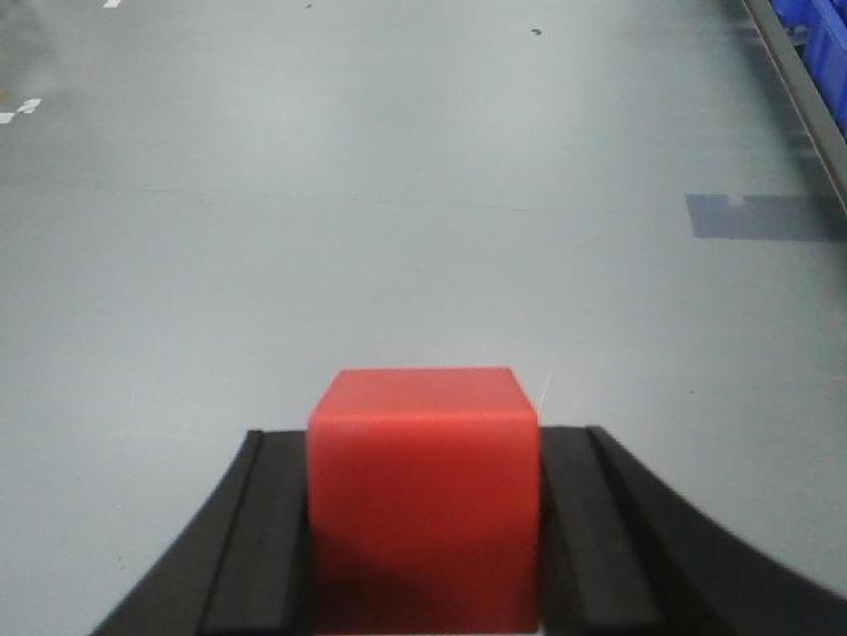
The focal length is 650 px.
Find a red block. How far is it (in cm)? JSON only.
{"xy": [425, 457], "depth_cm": 8.7}
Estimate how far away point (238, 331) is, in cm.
137.9
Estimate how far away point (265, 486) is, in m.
0.092
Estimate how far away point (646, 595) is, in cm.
7.3
